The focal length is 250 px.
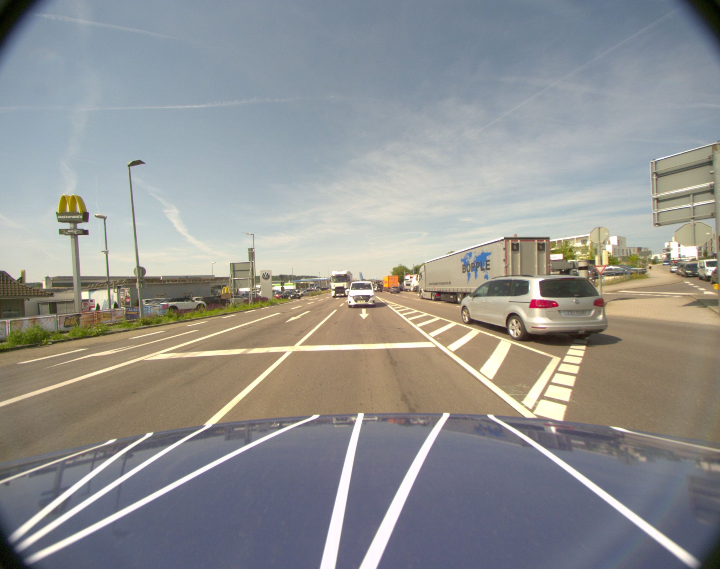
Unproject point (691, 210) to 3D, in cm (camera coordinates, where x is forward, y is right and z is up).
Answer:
(969, 1266, 292)

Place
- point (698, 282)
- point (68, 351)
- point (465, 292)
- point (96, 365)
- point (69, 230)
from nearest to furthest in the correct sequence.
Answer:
point (96, 365) < point (68, 351) < point (465, 292) < point (698, 282) < point (69, 230)

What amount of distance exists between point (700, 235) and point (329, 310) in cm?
1749

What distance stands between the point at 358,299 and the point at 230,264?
14.2 metres

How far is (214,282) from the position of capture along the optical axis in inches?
1504

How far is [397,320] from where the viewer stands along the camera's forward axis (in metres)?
11.6

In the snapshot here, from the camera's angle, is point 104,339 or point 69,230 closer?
point 104,339

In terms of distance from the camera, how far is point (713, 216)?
920cm

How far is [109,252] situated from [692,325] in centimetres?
3174

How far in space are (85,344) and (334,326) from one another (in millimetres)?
9558

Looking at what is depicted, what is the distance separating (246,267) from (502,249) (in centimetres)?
2116

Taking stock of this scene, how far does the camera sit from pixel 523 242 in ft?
40.5

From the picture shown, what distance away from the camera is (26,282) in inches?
742

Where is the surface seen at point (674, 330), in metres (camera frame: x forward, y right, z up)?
(8.26, 10.22, -1.40)

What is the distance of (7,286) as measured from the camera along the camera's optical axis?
16.7 meters

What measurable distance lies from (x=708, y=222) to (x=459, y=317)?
947 cm

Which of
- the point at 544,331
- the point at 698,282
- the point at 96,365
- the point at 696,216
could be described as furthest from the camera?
the point at 698,282

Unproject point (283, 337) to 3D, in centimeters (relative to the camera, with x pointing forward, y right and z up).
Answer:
(875, -269, -172)

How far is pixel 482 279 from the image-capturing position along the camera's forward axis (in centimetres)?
1560

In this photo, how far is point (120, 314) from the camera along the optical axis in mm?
18407

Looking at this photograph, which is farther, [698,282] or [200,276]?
[200,276]

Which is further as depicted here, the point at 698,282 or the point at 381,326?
the point at 698,282

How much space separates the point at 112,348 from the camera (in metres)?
8.68
